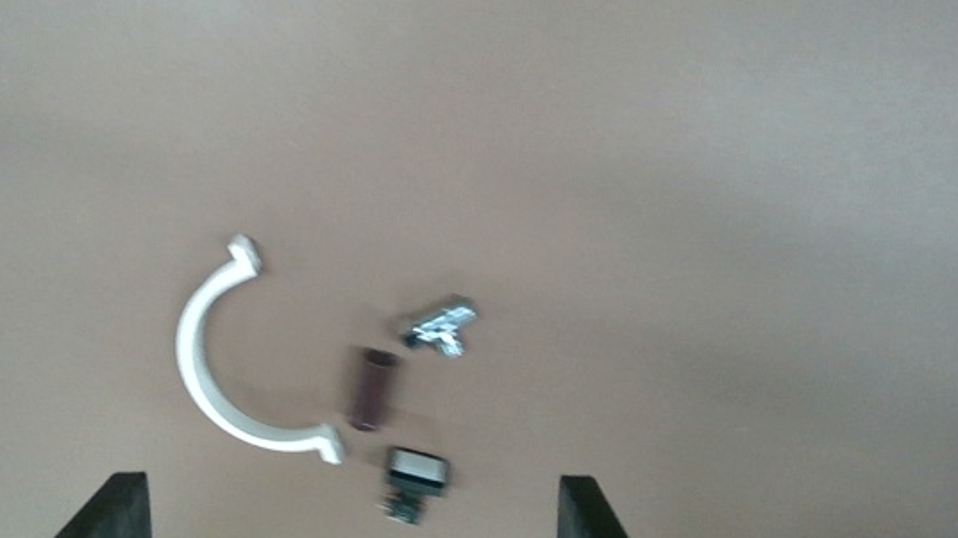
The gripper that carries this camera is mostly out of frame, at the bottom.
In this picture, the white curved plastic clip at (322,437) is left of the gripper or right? Left.
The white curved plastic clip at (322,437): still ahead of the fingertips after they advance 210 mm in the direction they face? Yes.
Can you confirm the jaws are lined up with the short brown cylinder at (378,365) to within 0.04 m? No.
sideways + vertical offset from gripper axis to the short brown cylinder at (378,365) Left 5 mm, down 60 mm.
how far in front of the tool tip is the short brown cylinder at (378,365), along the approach ~376 mm.
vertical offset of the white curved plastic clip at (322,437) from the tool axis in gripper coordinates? Down 125 mm.
